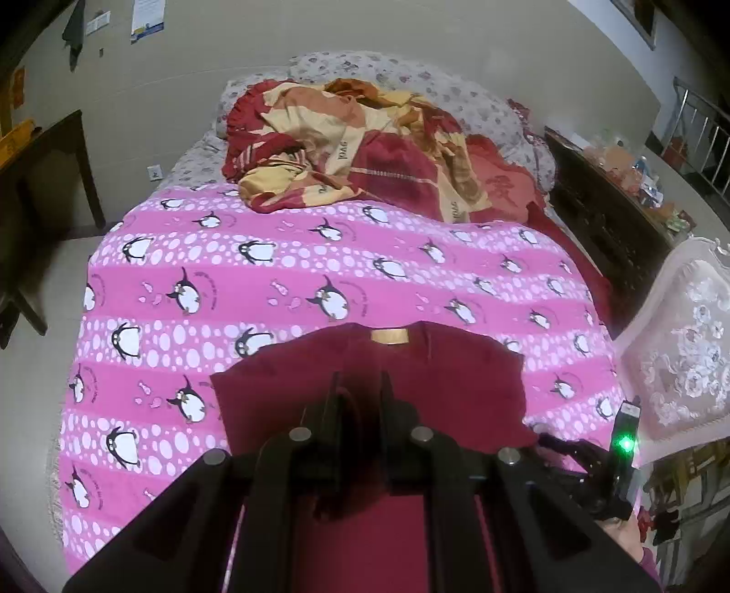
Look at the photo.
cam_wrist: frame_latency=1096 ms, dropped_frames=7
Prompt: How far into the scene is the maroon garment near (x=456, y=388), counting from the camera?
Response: That's 13.3 inches.

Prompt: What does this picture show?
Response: It shows a gripper over a maroon garment spread out on a bed in a room.

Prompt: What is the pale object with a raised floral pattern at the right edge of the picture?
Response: It looks like the back of an ornate chair.

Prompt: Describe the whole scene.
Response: A bed with a pink penguin-print cover has a maroon garment laid out on it, with dark gripper parts reaching in from the bottom. A crumpled red and yellow blanket lies at the far end of the bed. There is a dark table on the left, and a cluttered dark surface and a pale floral chair back on the right.

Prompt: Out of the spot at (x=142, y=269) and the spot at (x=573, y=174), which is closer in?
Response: That's the spot at (x=142, y=269).

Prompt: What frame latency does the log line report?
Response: 1096 ms

